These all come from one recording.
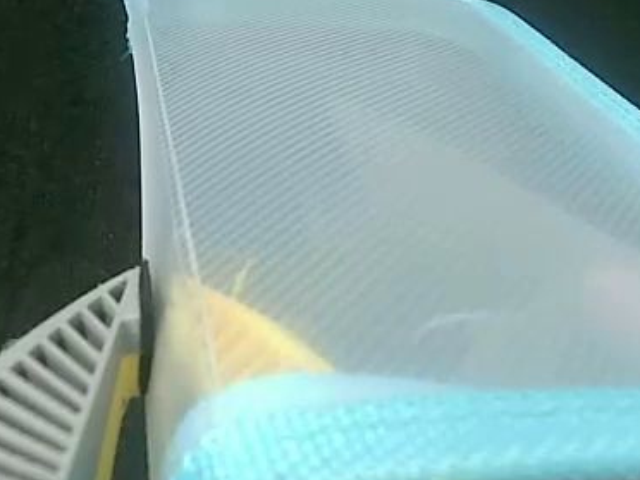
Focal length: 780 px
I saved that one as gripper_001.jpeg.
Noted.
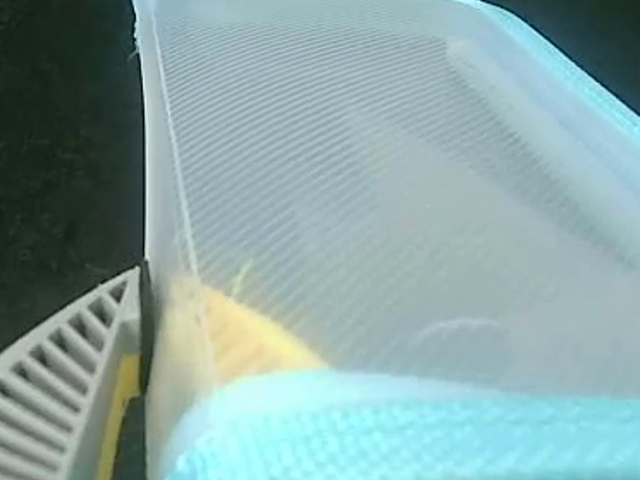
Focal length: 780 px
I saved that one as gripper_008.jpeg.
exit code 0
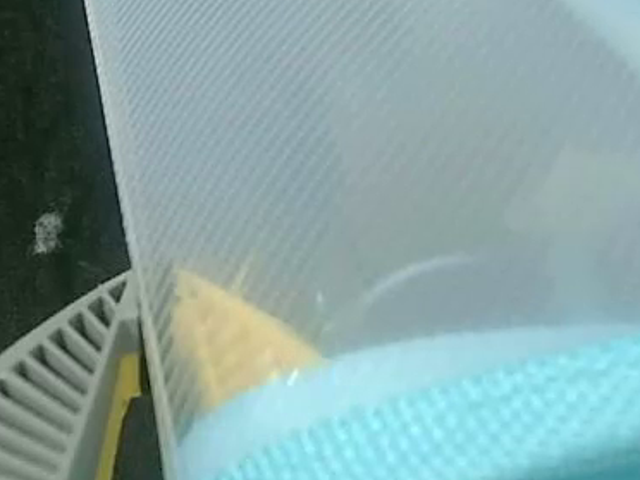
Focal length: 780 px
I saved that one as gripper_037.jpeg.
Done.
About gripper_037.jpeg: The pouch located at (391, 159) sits 17.9 centimetres from the camera.
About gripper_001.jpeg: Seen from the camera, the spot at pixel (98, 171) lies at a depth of 24.5 centimetres.
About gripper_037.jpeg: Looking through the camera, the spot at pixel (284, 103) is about 18.2 centimetres away.
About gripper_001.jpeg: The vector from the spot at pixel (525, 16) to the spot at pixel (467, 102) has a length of 5.9 centimetres.
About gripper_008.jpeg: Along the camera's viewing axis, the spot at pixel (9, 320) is 22.4 centimetres out.
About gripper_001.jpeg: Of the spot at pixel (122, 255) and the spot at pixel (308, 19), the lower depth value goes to the spot at pixel (122, 255).
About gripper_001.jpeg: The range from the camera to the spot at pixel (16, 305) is 22.4 centimetres.
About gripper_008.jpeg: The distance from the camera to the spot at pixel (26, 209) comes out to 23.8 centimetres.
